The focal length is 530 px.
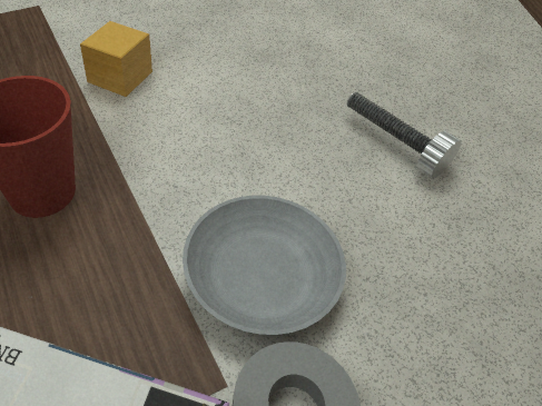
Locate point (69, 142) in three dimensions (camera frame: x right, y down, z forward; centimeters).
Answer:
(-14.4, -4.3, 36.2)

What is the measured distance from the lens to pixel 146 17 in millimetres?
584

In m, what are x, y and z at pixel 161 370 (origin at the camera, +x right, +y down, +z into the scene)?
(-0.068, 0.103, 0.330)

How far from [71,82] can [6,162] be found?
0.191 meters

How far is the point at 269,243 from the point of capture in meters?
0.396

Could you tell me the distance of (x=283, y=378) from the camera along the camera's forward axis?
1.056 ft

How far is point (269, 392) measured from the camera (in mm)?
316

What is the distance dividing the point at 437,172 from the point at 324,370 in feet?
0.691

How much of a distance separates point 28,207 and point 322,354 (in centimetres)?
23.3

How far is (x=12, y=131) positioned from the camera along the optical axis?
0.384 m

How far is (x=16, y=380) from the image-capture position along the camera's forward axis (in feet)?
0.804

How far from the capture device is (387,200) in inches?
17.32

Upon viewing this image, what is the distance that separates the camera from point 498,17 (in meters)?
0.645

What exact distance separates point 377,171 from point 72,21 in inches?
14.89
